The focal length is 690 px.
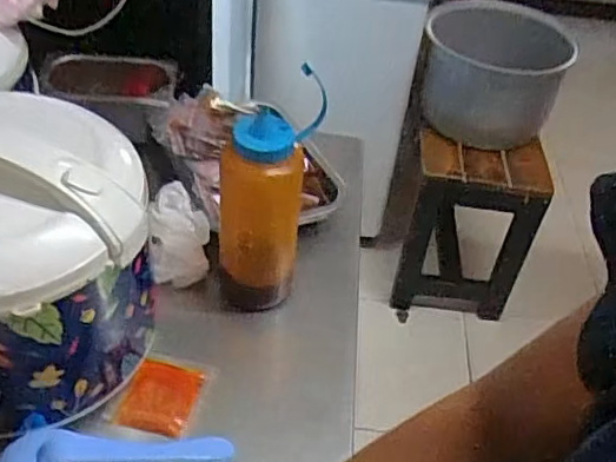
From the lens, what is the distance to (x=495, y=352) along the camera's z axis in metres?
1.731

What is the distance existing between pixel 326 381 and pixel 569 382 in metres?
0.344

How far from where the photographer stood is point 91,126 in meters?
0.619

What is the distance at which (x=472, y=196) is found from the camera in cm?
152.3

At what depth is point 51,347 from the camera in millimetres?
551

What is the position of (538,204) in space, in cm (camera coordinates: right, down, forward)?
(52.8, -6.0, 156.6)

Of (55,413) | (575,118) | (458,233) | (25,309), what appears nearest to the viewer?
(25,309)

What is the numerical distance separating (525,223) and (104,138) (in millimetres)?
1203

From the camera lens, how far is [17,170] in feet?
1.732

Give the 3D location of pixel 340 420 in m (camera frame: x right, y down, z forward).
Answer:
(0.032, 0.184, 0.670)

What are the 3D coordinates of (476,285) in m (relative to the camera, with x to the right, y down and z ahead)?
(0.413, 0.134, 1.683)

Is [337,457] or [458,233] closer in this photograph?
[337,457]

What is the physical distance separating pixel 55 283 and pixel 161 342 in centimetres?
20.3

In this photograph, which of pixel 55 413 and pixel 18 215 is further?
pixel 55 413

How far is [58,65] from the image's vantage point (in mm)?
928

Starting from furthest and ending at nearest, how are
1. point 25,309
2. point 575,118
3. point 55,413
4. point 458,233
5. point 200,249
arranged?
1. point 575,118
2. point 458,233
3. point 200,249
4. point 55,413
5. point 25,309

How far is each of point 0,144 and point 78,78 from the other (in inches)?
17.51

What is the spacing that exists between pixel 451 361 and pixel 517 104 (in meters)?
0.684

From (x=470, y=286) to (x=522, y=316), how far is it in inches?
6.74

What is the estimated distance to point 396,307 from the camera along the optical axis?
170.9cm

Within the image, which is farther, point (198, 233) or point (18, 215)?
point (198, 233)

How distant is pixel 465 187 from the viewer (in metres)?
1.507

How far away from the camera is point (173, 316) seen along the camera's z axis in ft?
2.384
